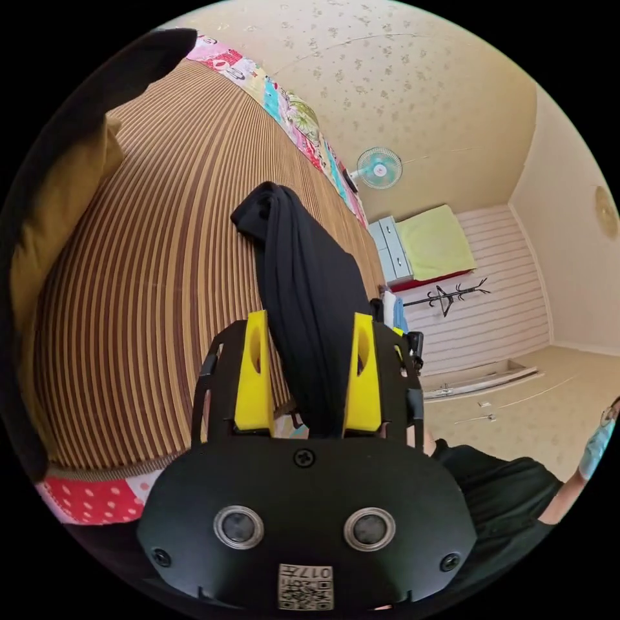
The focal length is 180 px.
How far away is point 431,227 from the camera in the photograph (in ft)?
8.301

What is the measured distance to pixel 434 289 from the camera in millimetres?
2895

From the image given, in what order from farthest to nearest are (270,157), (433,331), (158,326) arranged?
(433,331) → (270,157) → (158,326)

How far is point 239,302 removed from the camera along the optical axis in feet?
0.818

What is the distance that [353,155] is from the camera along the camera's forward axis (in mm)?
1584

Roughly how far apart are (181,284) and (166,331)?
0.057 meters

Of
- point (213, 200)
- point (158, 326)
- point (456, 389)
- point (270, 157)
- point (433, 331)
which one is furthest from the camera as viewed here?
point (433, 331)

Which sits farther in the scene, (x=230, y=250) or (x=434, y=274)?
(x=434, y=274)

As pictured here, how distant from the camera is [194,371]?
17.2 centimetres

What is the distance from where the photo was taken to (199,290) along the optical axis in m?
0.197

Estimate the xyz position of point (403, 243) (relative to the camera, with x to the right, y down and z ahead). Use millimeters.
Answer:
(1550, -1275, 2782)

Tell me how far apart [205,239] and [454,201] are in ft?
12.526

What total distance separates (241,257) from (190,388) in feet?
0.660

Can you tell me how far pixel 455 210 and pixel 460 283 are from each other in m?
1.398

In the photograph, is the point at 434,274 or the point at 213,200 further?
the point at 434,274

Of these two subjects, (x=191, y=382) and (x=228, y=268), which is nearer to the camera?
(x=191, y=382)

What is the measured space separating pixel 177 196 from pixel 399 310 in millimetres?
1102

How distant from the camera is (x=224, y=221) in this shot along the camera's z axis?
24.5 cm

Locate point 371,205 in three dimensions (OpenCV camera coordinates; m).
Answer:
(0.913, -1.759, 2.471)

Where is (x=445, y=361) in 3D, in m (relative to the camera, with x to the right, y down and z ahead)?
(2.507, 0.825, 2.865)

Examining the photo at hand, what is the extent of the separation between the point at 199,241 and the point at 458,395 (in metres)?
3.011

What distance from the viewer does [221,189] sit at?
0.246 meters

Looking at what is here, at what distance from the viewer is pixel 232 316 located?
0.233 meters
